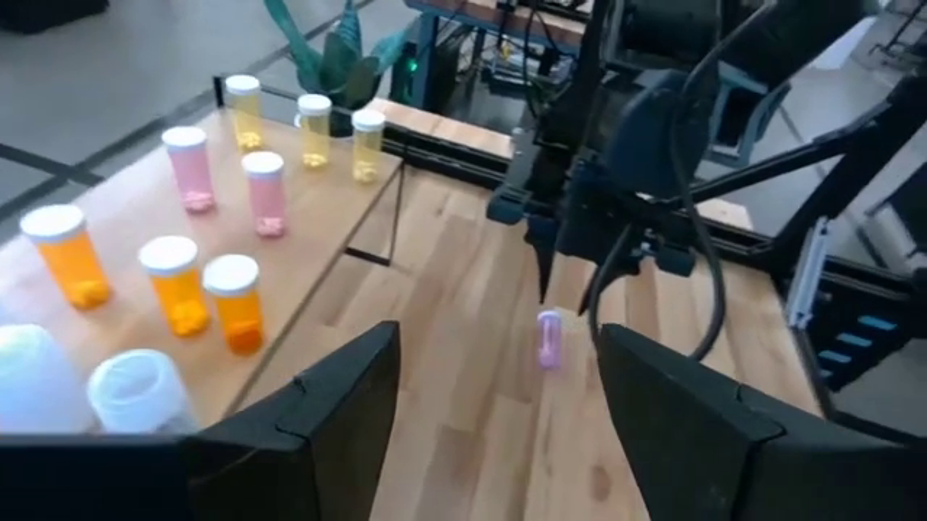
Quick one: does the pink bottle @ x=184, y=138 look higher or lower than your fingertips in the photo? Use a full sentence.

In the photo, the pink bottle @ x=184, y=138 appears higher than the fingertips.

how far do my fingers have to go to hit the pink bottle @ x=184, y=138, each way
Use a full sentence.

The hand-frame displacement from the fingertips to the pink bottle @ x=184, y=138 is 21.2 centimeters to the left, 2.7 centimeters up and 24.5 centimeters forward.

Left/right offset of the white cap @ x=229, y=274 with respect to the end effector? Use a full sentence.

The lateral offset of the white cap @ x=229, y=274 from the gripper fingertips is 13.7 centimeters to the left.

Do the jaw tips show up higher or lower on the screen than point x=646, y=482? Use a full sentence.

In the photo, the jaw tips appear higher than point x=646, y=482.

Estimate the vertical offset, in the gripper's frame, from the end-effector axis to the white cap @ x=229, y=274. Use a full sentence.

The up/down move of the end effector in its own frame that lines it up with the white cap @ x=229, y=274 is 3.5 centimeters down.

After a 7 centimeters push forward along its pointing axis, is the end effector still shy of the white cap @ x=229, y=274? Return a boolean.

true

